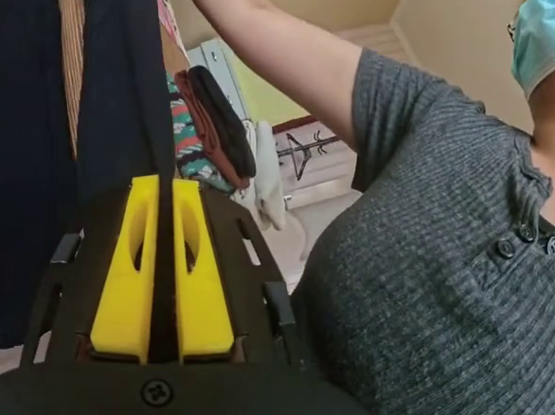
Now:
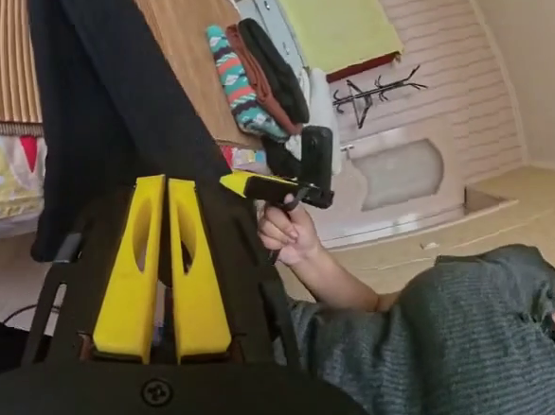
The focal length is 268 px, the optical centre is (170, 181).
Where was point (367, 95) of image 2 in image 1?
[306, 149]
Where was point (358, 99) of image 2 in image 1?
[297, 152]
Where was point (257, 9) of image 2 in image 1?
[204, 60]
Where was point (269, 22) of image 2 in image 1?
[216, 73]
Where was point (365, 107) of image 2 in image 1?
[303, 159]
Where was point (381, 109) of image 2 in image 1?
[318, 161]
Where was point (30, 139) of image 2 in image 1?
out of view
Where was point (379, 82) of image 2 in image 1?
[318, 136]
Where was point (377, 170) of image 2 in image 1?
[314, 220]
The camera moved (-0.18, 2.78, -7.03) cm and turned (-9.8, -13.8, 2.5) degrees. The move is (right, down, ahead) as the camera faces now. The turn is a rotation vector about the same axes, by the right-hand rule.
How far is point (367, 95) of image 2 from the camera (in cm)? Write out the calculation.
Same point in image 1: (306, 149)
Lens distortion: too large to triangulate
Depth: about 178.9 cm
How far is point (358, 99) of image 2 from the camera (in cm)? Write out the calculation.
Same point in image 1: (297, 152)
Lens distortion: too large to triangulate
Depth: about 184.3 cm
